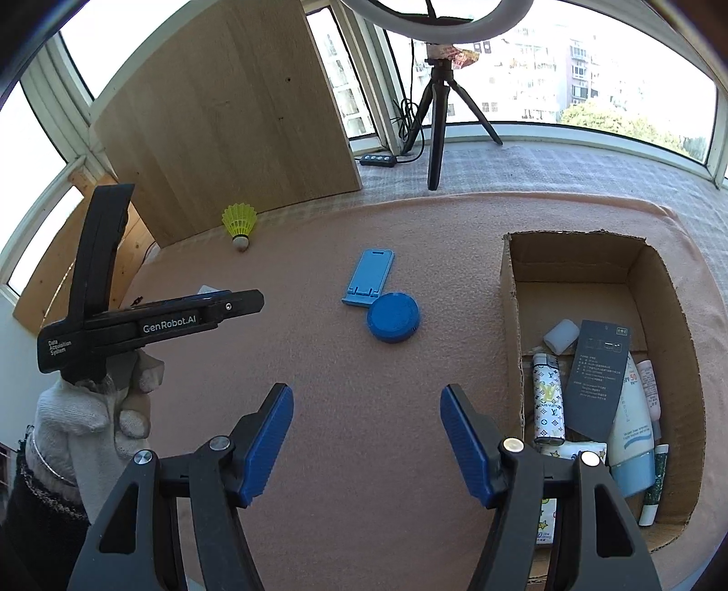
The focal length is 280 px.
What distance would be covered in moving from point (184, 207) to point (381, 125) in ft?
1.39

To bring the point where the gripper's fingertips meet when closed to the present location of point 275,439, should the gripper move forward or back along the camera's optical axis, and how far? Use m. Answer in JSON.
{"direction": "back", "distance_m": 0.040}

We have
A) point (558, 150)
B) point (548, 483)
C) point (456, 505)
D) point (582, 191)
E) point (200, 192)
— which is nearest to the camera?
point (548, 483)

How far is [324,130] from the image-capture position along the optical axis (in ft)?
1.11

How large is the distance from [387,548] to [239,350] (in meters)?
0.26

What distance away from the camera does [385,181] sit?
0.40m

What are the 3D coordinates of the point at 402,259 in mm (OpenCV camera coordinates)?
(41, -61, 306)

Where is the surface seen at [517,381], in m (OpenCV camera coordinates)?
(0.098, 0.043, 0.160)

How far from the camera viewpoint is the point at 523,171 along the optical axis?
336 mm

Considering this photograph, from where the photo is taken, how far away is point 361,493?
19.5cm

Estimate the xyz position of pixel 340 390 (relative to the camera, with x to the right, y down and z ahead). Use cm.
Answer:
(-2.2, 6.8, 24.8)

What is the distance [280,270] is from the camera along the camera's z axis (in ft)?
1.18

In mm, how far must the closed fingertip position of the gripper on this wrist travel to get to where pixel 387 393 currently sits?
111

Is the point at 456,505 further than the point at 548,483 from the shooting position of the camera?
Yes

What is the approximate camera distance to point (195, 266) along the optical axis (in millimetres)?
448

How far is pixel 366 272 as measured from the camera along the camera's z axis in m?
0.30

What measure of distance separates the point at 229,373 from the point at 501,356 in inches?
11.44

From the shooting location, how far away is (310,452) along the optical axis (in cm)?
22.5

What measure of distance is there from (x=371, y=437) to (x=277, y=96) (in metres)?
0.44

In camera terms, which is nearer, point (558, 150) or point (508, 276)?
point (508, 276)

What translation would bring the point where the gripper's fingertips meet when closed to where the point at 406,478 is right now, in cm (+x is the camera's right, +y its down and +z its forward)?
(3.2, 9.1, 6.3)

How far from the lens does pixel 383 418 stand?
22.4 cm

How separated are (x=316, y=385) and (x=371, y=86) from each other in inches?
17.18

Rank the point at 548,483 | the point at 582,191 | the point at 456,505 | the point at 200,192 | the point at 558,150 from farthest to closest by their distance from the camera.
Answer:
the point at 200,192 → the point at 558,150 → the point at 582,191 → the point at 456,505 → the point at 548,483

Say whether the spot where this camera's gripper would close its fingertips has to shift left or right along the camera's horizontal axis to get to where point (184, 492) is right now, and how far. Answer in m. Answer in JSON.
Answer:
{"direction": "left", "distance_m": 0.055}

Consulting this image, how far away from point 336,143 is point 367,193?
0.09 meters

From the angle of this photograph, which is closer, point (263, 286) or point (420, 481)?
point (420, 481)
